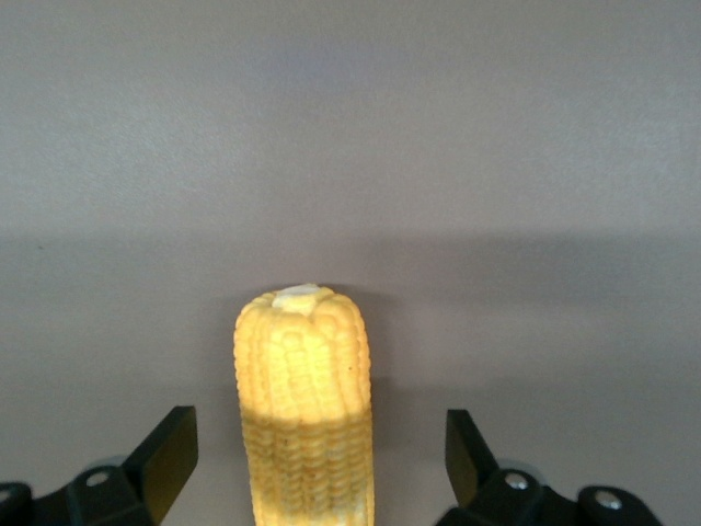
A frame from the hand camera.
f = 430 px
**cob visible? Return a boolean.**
True

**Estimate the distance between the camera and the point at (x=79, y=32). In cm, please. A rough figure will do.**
17 cm.

